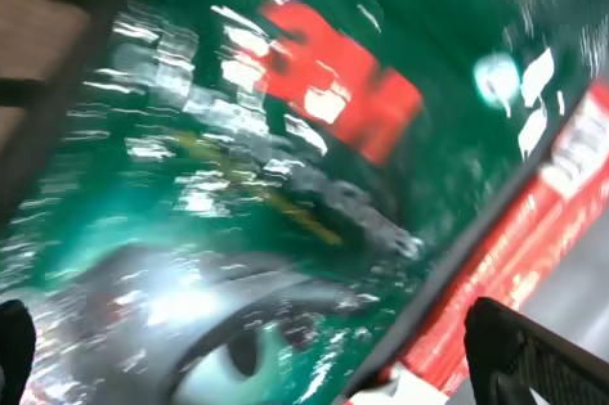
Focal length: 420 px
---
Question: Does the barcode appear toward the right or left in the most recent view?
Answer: right

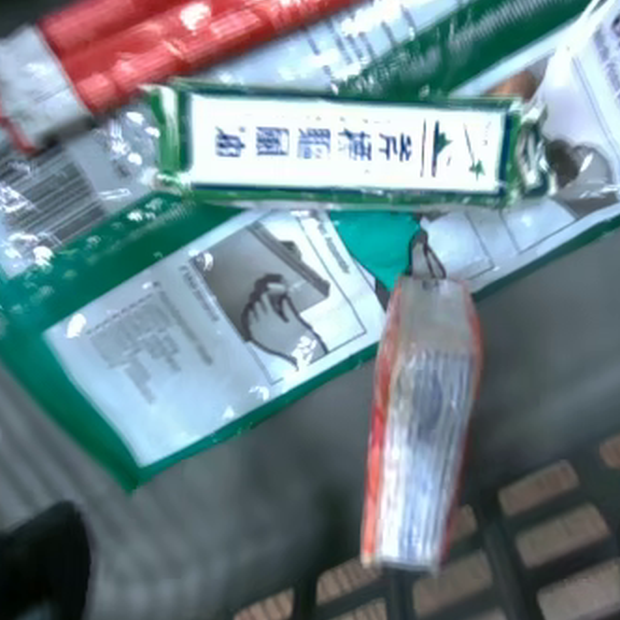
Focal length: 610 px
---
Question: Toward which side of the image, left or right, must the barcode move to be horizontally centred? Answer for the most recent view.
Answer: right

